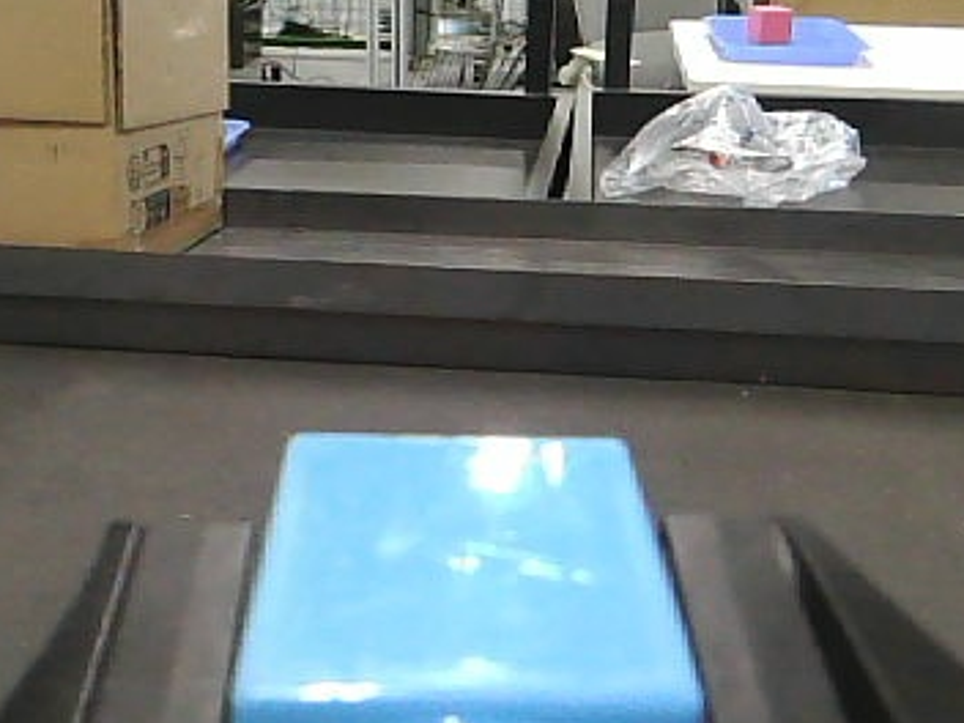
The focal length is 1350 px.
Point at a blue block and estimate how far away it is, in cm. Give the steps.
Position in the image: (466, 666)
Edge pixels: (234, 692), (702, 692)
Size in pixels = 702 - 234 = 468 px
True size ≈ 2.9 cm
Distance = focal length × true size / size in pixels = 1350 × 2.9 / 468 = 8.4 cm
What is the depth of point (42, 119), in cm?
90.6
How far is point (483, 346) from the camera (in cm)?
89.2
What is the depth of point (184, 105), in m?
1.024
